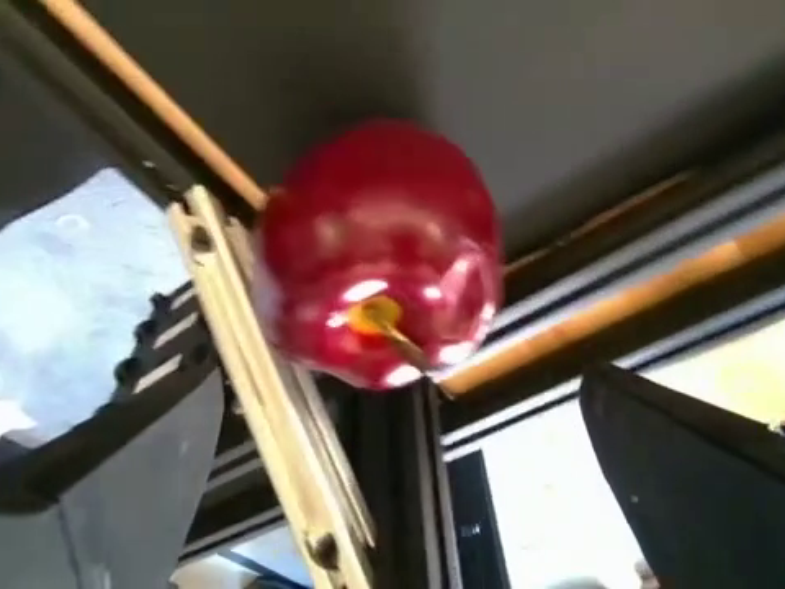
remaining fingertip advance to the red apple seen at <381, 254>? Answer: about 20 mm
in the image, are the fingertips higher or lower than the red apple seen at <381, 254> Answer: lower
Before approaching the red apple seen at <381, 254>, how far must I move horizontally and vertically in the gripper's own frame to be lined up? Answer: 6 mm left, then 22 mm up
